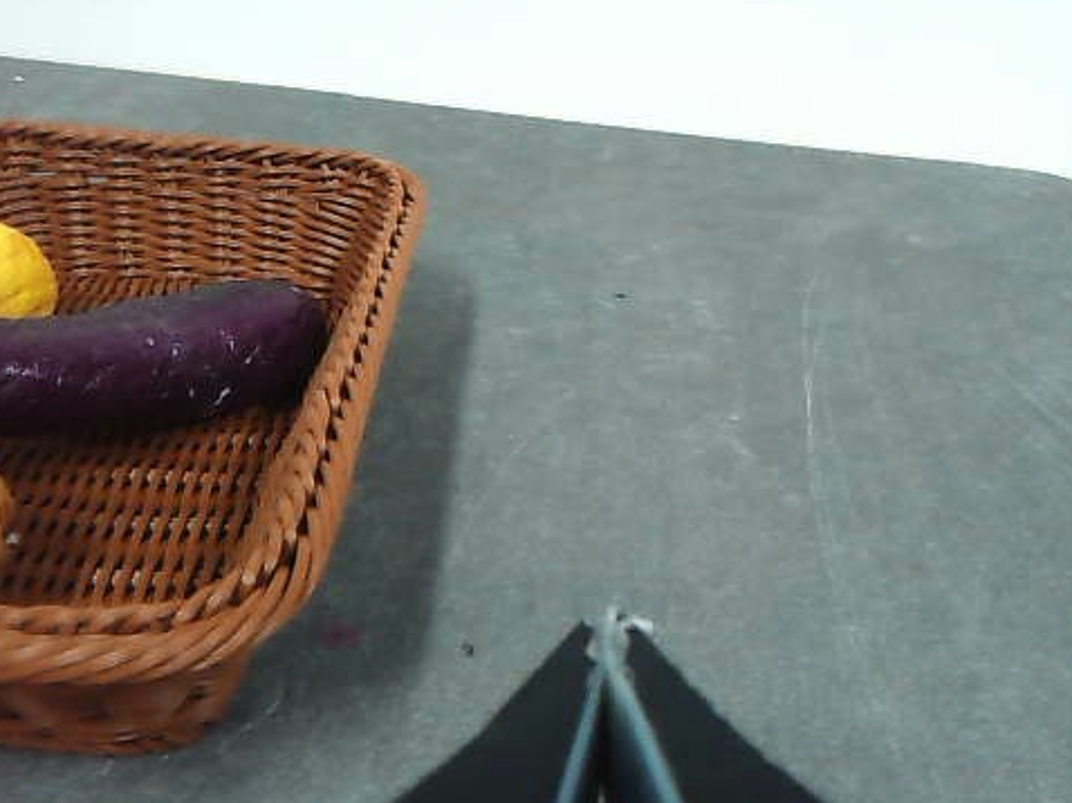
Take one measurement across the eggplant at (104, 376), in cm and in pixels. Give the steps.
Actual span ≈ 3.5 cm
Opposite edges: (94, 311), (113, 426)
Span in the image = √((113 - 94)² + (426 - 311)²) = 117 px
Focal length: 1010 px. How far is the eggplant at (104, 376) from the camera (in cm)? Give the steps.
Distance = focal length · actual span / span in the image = 1010 · 3.5 / 117 = 30.2 cm
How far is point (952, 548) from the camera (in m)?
0.360
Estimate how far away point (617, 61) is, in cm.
70.4
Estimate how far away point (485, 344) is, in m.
0.440
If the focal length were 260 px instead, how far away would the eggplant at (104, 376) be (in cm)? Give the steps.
Distance = focal length · actual span / span in the image = 260 · 3.5 / 117 = 7.8 cm
